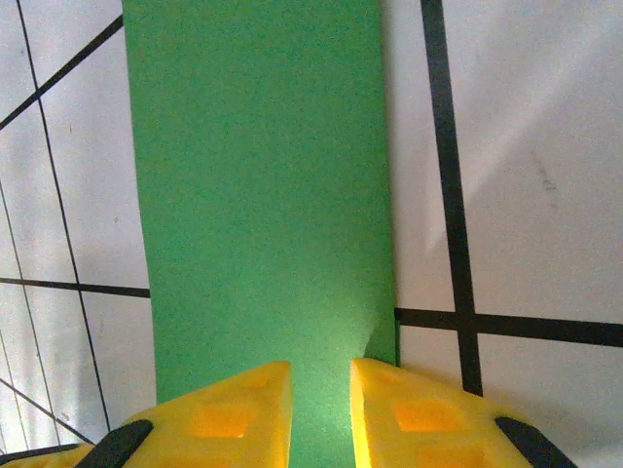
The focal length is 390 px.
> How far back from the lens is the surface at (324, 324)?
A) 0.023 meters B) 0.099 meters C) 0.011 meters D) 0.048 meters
B
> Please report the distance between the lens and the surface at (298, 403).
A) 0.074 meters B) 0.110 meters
B
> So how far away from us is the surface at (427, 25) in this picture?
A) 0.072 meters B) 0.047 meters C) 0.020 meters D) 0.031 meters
A
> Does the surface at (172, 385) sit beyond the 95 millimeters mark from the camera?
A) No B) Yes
B
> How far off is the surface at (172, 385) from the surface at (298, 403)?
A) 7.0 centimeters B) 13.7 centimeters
A
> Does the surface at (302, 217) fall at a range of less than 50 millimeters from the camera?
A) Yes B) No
B
